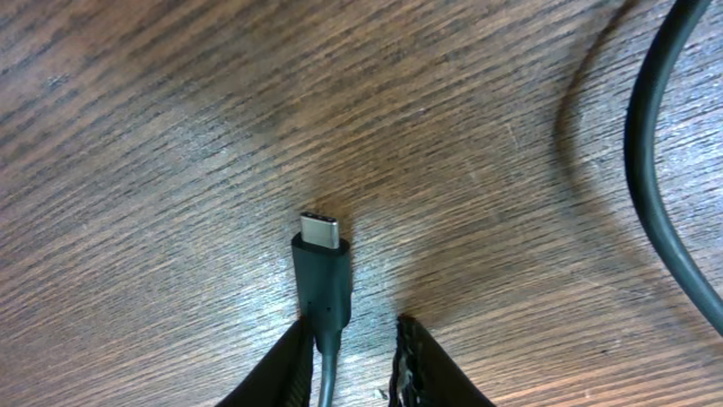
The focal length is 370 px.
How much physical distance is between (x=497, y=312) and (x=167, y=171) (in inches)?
3.17

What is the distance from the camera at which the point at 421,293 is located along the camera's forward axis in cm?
8.6

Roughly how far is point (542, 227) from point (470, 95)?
33 millimetres

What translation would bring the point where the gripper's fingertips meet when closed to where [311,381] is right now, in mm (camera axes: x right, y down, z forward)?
(-13, 15, 6)

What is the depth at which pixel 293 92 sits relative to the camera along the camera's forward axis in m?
0.06

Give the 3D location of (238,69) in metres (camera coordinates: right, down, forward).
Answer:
(-0.020, -0.023, 0.062)

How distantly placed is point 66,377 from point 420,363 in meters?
0.11

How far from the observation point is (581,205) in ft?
0.24

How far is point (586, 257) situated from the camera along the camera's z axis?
0.260ft

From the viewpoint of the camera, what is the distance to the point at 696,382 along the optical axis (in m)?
0.10

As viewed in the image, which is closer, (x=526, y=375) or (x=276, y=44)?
(x=276, y=44)

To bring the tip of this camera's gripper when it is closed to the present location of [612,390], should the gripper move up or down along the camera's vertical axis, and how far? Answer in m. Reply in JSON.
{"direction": "down", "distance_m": 0.018}

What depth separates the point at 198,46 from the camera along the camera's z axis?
2.40 inches

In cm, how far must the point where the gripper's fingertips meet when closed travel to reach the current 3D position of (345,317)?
0.9

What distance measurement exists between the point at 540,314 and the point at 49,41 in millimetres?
114

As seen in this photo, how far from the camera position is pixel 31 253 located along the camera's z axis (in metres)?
0.09

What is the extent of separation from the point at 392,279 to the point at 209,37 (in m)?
0.06

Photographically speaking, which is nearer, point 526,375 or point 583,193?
point 583,193

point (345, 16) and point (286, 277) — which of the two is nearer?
point (345, 16)

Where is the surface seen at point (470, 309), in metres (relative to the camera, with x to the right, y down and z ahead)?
(0.027, 0.026, 0.088)

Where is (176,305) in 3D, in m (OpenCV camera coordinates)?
(-0.045, 0.026, 0.092)

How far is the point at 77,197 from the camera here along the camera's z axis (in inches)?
3.02

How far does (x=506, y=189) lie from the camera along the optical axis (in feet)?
0.24

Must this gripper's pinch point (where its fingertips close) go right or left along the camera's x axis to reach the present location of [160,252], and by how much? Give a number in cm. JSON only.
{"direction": "left", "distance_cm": 4.5}

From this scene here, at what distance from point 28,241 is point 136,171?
36 millimetres
